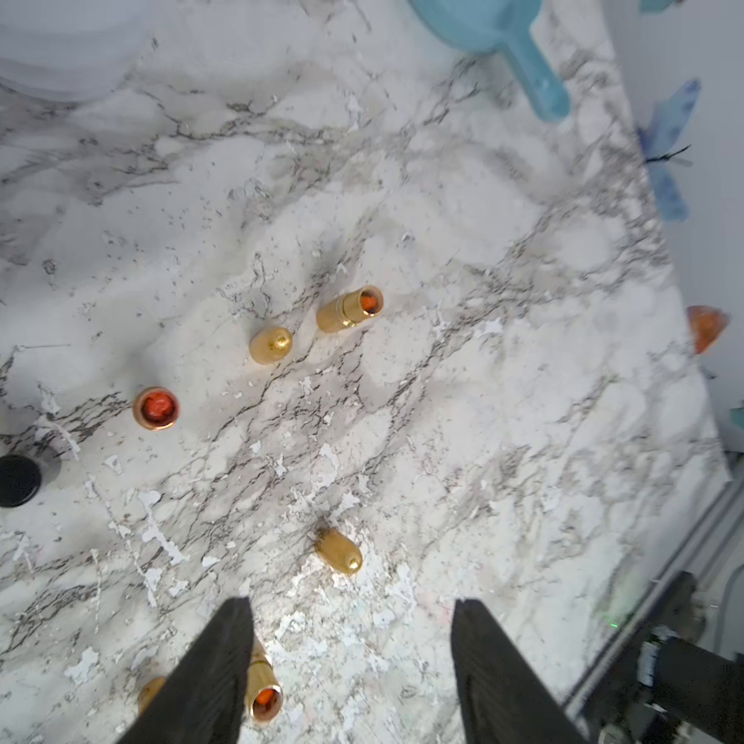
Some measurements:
Q1. Give the horizontal offset in the image from the fingertips to the blue scoop.
A1. right: 0.105 m

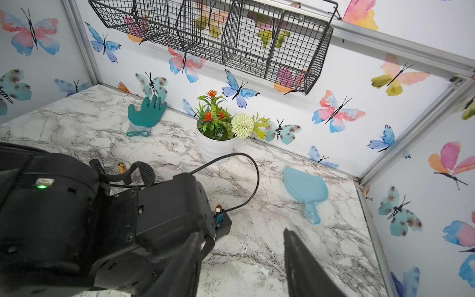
Q2. Give the horizontal offset in the image from the fingertips to the white flower pot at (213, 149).
A2. left: 0.073 m

